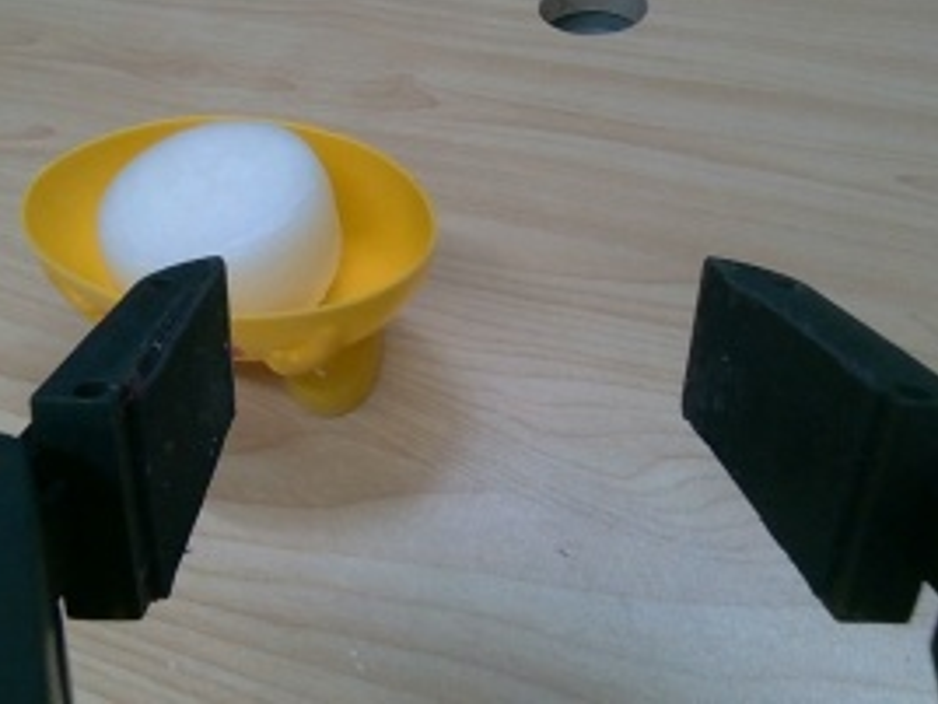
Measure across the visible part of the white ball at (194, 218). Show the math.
Real span ≈ 6.4 cm
Opposite edges: (99, 218), (337, 218)
Span in pixels = 337 − 99 = 238 px
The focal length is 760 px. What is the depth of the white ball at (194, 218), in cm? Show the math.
Depth = focal length × real span / span in pixels = 760 × 6.4 / 238 = 20.4 cm
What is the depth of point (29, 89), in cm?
37.3
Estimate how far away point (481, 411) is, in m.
0.22
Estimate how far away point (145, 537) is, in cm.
7.3
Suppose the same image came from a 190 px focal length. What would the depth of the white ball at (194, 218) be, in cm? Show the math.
Depth = focal length × real span / span in pixels = 190 × 6.4 / 238 = 5.1 cm
